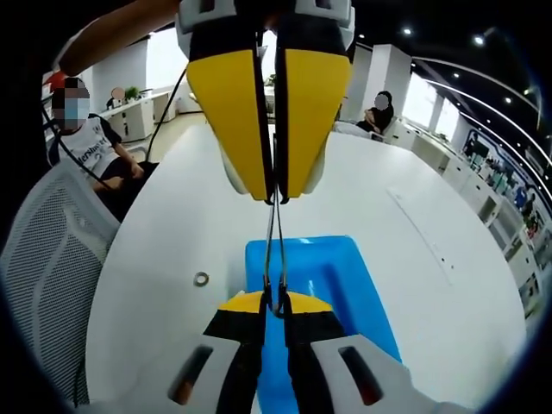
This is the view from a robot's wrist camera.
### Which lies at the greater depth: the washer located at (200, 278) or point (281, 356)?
washer located at (200, 278)

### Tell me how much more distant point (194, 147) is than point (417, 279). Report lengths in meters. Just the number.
0.246

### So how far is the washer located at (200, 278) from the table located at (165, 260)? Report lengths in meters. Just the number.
0.059

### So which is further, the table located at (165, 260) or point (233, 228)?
point (233, 228)

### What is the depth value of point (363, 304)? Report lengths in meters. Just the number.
0.157

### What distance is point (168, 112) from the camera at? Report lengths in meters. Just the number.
3.105

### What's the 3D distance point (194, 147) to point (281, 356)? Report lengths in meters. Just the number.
0.517

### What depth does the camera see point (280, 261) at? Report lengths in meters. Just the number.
0.201

